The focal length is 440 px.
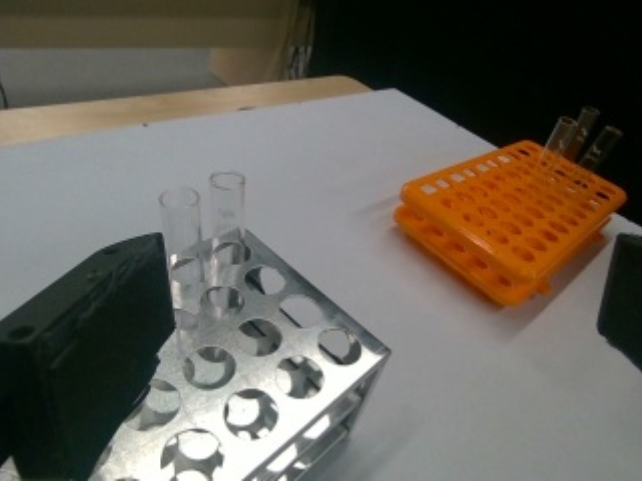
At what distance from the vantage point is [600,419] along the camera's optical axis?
269 millimetres

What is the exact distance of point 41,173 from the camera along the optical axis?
1.124ft

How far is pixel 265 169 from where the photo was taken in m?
0.416

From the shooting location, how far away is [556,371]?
0.293m

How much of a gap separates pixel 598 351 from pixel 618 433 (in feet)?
0.225

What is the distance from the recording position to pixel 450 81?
1265 millimetres

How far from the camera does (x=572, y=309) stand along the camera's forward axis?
1.145 feet

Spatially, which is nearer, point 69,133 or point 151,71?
point 69,133

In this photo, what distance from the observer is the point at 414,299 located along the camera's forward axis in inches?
12.63

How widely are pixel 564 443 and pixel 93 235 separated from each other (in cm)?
32.9

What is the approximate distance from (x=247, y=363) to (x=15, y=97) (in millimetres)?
1939

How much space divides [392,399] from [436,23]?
1280 mm

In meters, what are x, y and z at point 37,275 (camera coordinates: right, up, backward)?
(-0.170, -0.021, -0.267)

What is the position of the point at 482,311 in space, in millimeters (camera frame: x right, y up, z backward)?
(123, -54, -326)

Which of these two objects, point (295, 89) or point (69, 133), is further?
point (295, 89)

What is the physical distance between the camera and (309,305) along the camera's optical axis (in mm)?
213

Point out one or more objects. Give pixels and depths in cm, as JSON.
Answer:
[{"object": "metal rack", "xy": [255, 391], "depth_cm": 15.8}]

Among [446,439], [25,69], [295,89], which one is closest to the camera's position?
[446,439]
